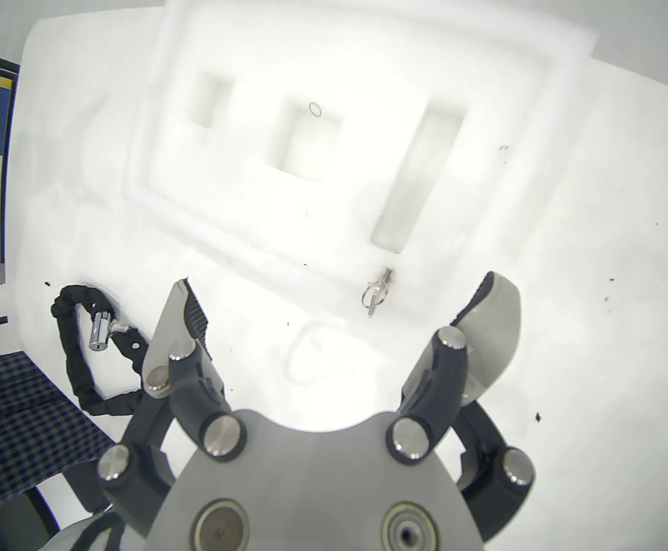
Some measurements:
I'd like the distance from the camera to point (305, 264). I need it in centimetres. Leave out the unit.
19.1
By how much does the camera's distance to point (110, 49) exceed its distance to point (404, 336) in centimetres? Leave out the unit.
10.9
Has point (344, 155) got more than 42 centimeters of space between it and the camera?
nope
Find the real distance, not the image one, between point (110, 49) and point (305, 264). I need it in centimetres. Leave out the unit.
37.0
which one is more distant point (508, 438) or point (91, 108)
point (91, 108)
